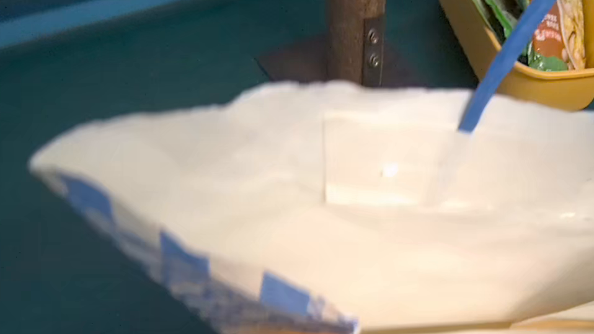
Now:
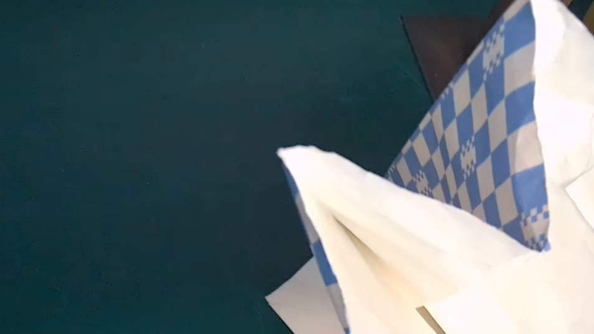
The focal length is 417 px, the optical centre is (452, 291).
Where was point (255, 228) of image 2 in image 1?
[156, 297]
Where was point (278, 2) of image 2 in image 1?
[132, 88]
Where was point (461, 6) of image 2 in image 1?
[313, 26]
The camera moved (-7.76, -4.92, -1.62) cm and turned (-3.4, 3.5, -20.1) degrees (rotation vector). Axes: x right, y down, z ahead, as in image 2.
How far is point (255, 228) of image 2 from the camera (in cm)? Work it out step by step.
In image 1: (156, 297)
Lens distortion: small
Corrected for the turn = (156, 297) rotated by (3.4, -3.5, 20.1) degrees = (135, 160)
Disparity in x = 135 − 255 = -120 px
Pixels from centre = 135 − 452 = -317 px
Depth = (focal length × move right − pixels from centre × move ahead) / disparity = (417 × (-7.76) − (-317) × (-1.62)) / (-120) = (-3235.92 − 513.54) / (-120) = -3749.46 / (-120) = 31.2 cm
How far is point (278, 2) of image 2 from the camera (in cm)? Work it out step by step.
In image 1: (132, 88)
Lens distortion: small, but non-square pixels can throw off triangulation
Depth ≈ 35.8 cm
